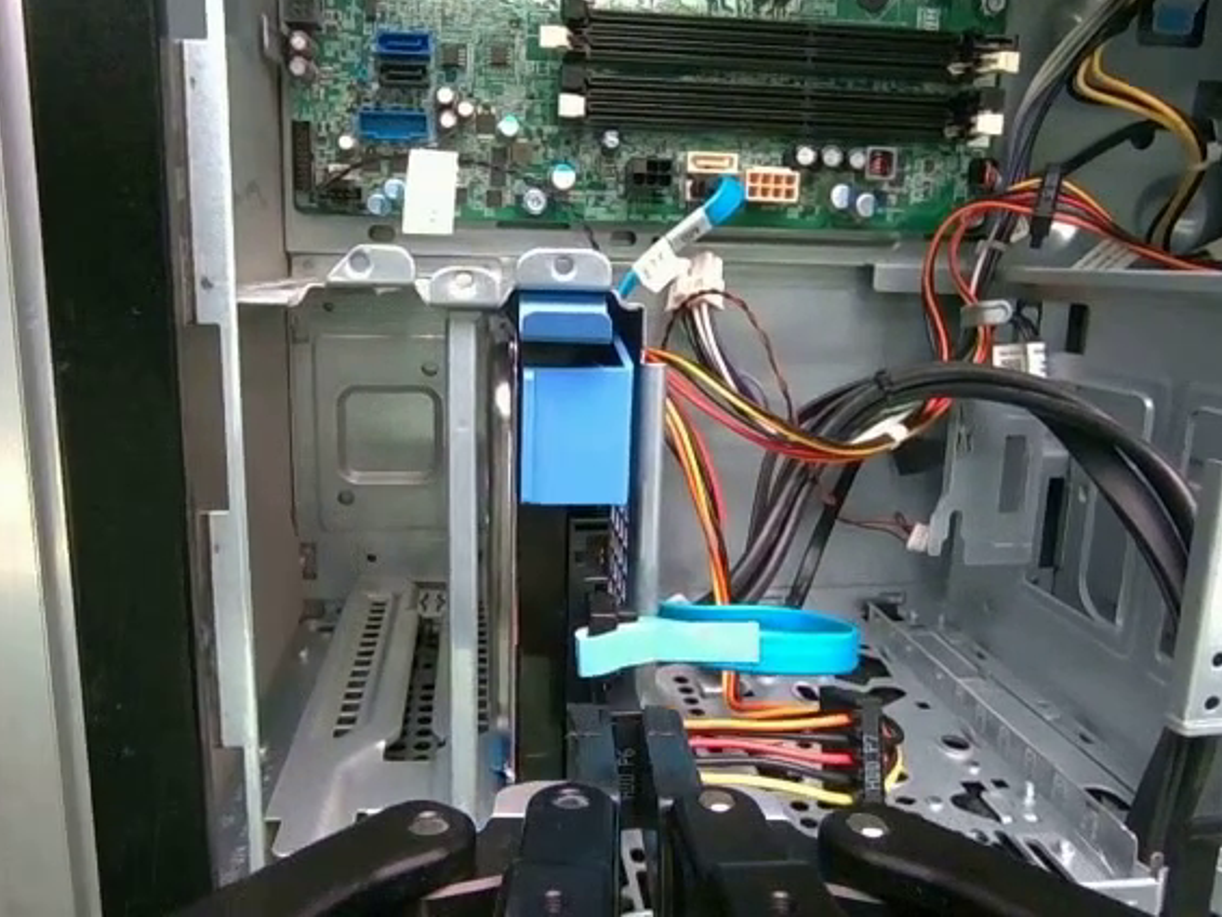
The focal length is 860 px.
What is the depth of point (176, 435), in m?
0.138
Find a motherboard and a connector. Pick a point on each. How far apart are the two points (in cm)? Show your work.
Motherboard: pixel (611, 46), depth ~ 27.8 cm
Connector: pixel (764, 182), depth ~ 29.1 cm
Offset in the image plane ~ 6.7 cm
Depth offset = 29.1 - 27.8 = 1.3 cm
Total distance = sqrt(offset in the image plane**2 + depth offset**2) = sqrt(6.7**2 + 1.3**2) = 6.8 cm
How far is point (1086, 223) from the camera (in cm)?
27.2
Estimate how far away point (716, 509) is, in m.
0.257
